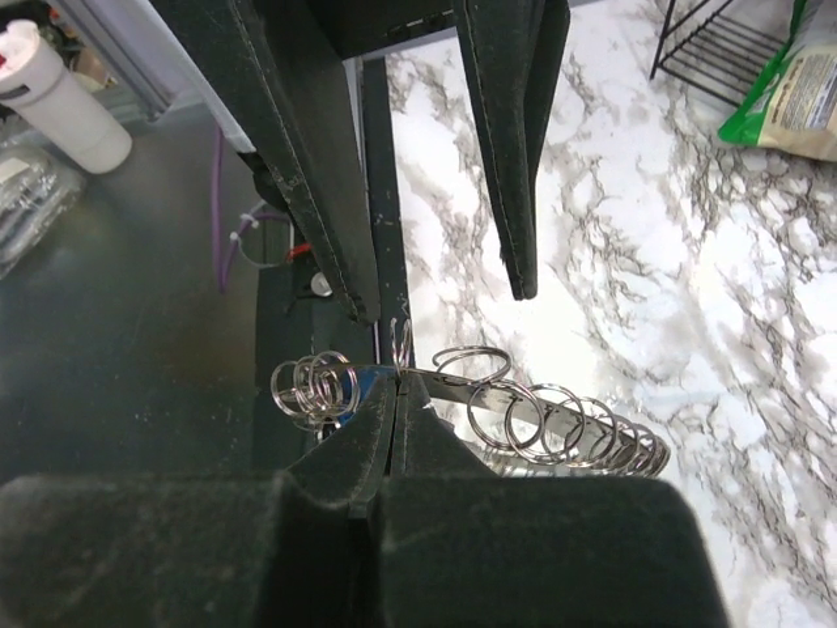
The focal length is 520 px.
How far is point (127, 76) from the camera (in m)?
0.678
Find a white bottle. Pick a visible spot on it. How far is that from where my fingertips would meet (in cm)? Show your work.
Where the fingertips would meet: at (400, 384), depth ≈ 14.9 cm
White bottle: at (39, 88), depth ≈ 57.2 cm
Forward = object depth - fingertip depth = 57.2 - 14.9 = 42.3 cm
Right of the fingertips ≈ -42.5 cm
Down from the fingertips ≈ -27.7 cm
Total distance = √(forward² + right² + down²) = √(42.3² + (-42.5)² + (-27.7)²) = 66.1 cm
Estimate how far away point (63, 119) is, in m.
0.612
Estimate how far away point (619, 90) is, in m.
0.575
